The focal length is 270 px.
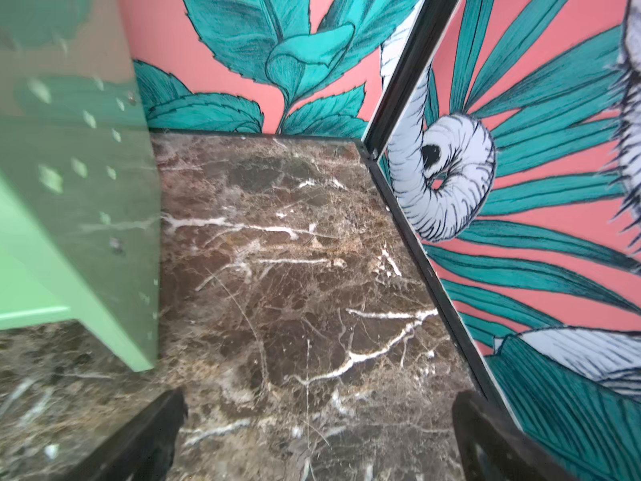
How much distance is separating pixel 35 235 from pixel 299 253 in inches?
9.70

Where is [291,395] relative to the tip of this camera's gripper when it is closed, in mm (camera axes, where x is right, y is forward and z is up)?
(-24, 141, -74)

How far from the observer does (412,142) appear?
1.505ft

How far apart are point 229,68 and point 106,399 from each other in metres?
0.38

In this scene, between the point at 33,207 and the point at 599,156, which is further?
the point at 599,156

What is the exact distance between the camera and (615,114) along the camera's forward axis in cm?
23.3

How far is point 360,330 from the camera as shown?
0.932ft

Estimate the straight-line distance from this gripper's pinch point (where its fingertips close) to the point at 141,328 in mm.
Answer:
147

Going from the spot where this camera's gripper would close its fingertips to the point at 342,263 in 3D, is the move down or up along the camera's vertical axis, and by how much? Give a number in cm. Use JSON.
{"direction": "up", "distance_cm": 2.7}

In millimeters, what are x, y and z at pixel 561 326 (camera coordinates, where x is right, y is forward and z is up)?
(247, 277, -83)

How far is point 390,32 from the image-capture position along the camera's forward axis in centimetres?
39.6

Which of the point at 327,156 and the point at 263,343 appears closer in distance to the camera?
the point at 263,343

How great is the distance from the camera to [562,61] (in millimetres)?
265

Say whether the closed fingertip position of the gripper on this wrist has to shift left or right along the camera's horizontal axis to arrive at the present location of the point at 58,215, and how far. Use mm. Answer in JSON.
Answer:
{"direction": "left", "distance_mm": 86}

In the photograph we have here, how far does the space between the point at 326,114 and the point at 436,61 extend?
177mm

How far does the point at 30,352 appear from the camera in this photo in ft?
0.66

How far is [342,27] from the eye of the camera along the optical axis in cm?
37.5

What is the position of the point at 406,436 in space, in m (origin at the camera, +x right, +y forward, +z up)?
(0.077, 0.239, -0.166)

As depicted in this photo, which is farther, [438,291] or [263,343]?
[438,291]

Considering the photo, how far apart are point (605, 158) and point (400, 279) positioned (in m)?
0.21

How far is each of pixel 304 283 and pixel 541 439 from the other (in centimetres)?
31.3

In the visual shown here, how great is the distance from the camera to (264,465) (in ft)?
0.66

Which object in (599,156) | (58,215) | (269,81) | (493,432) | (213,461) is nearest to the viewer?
(493,432)

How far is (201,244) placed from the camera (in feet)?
0.95

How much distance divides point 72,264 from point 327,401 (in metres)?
0.21

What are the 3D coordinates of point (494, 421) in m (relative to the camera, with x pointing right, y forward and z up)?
(0.046, 0.071, -0.045)

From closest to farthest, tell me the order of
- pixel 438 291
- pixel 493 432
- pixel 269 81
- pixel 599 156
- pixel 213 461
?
pixel 493 432 → pixel 213 461 → pixel 599 156 → pixel 438 291 → pixel 269 81
